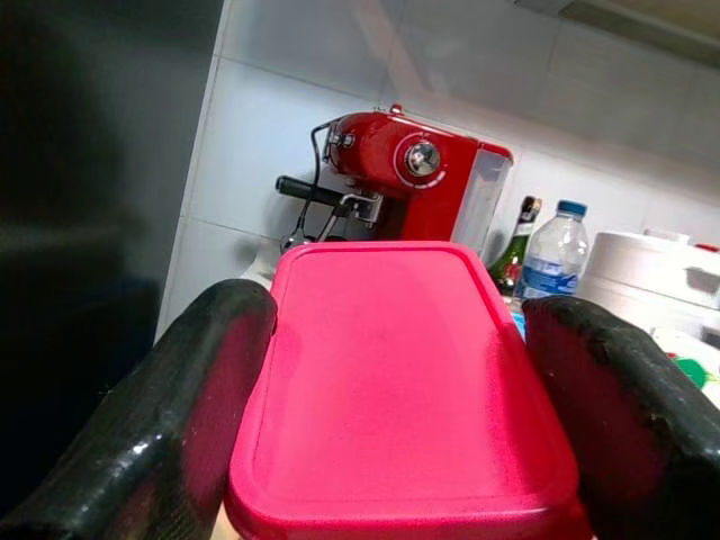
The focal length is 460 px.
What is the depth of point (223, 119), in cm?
75.7
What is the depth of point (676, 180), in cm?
84.3
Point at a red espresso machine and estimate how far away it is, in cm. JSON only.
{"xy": [425, 182], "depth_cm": 59.6}
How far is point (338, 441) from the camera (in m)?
0.082
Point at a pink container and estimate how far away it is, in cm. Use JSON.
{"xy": [398, 421], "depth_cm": 8.6}
